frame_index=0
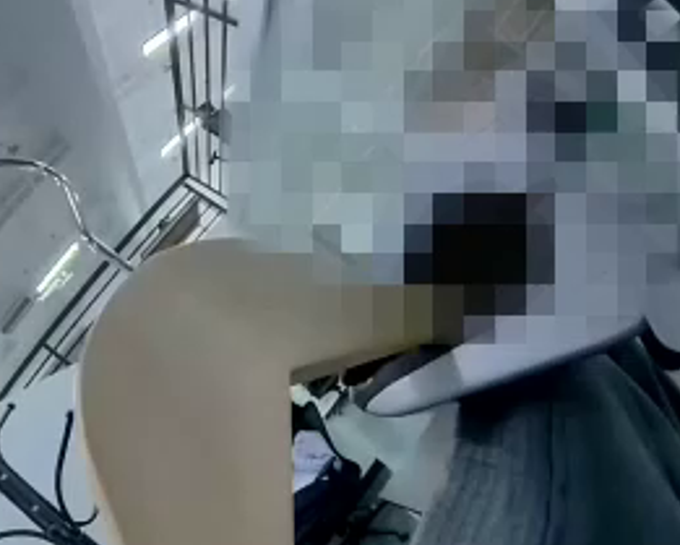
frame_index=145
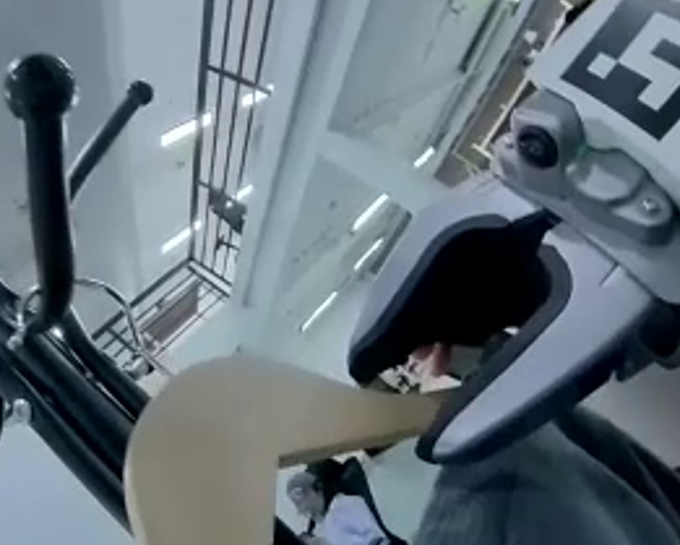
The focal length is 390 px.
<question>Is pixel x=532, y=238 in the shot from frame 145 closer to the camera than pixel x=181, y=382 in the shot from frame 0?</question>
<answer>no</answer>
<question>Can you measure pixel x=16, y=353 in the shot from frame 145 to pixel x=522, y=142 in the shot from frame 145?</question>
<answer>243 mm</answer>
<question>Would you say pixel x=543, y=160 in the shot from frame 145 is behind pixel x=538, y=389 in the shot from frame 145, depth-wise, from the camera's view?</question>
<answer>yes</answer>
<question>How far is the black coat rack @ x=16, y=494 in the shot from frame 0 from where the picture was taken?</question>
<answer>495 mm</answer>
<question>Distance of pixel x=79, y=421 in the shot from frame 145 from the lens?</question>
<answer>140 mm</answer>
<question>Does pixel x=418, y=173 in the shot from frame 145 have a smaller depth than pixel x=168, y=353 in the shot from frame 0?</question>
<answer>no</answer>
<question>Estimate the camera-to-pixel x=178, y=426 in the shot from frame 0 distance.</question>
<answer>76 mm</answer>
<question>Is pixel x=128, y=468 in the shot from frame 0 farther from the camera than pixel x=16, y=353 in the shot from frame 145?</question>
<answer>no</answer>
